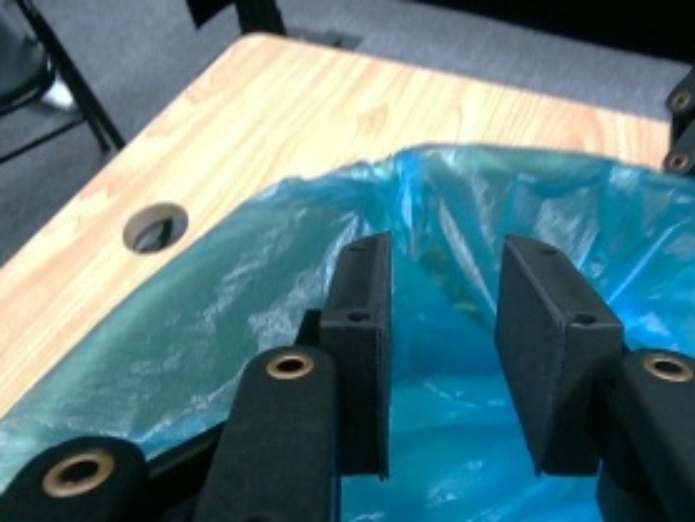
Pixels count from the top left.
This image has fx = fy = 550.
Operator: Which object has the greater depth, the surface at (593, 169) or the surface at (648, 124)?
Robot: the surface at (648, 124)
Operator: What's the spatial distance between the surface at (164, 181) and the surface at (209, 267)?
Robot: 35.3 cm
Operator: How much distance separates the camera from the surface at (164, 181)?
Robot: 45.6 cm
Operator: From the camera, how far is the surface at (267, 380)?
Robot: 6.9 cm
